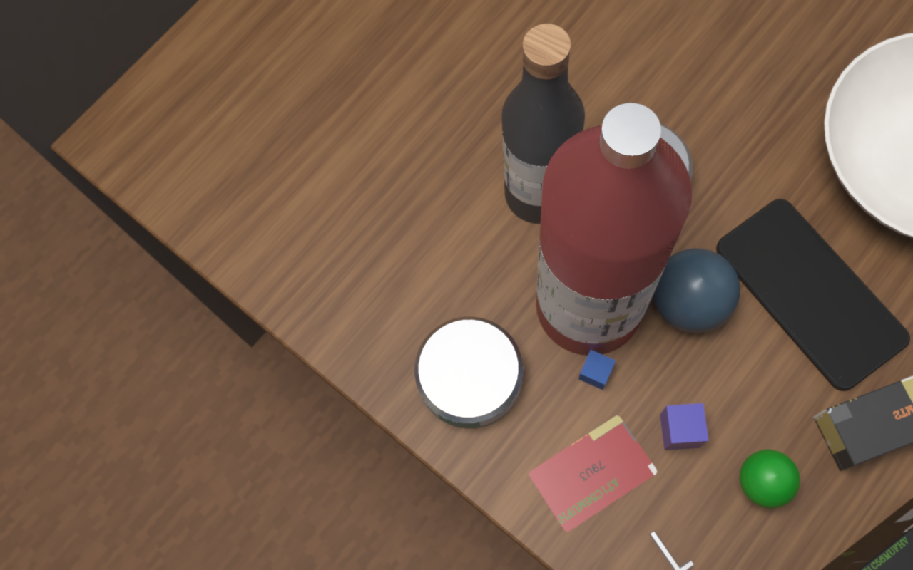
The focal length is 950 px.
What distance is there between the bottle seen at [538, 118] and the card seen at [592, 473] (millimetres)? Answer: 280 millimetres
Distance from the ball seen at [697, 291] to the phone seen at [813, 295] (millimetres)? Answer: 118 millimetres
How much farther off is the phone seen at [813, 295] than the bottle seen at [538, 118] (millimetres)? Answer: 113 millimetres
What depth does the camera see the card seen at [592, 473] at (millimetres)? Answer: 742 millimetres
